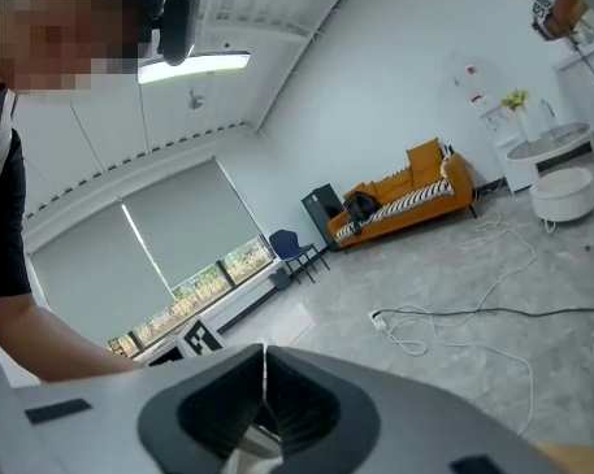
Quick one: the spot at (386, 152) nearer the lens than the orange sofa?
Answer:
No
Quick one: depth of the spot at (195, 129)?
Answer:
2.8 m
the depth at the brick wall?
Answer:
Not in view
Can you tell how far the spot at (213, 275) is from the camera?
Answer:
2.9 m
